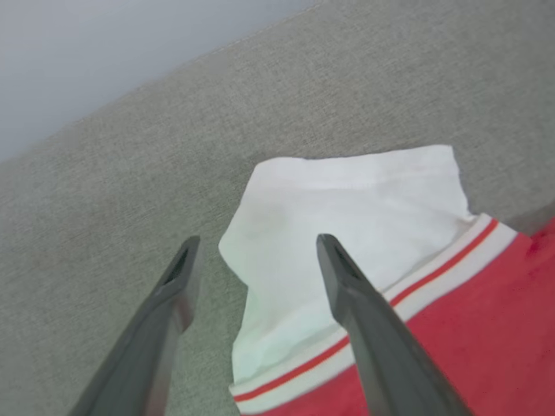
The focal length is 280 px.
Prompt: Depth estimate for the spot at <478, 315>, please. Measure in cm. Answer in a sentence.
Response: The distance from the camera to the spot at <478, 315> comes out to 16.5cm.

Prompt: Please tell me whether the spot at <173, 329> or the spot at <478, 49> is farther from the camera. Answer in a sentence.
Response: When the spot at <173, 329> and the spot at <478, 49> are compared by camera distance, the farther is the spot at <478, 49>.

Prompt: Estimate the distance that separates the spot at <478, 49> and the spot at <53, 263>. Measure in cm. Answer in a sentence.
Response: The spot at <478, 49> and the spot at <53, 263> sit about 33.9cm from each other.

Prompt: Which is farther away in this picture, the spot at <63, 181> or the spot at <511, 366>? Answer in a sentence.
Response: In terms of distance to the camera, between the spot at <63, 181> and the spot at <511, 366> the larger belongs to the spot at <63, 181>.

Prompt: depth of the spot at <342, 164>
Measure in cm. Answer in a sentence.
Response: The range from the camera to the spot at <342, 164> is 18.8cm.

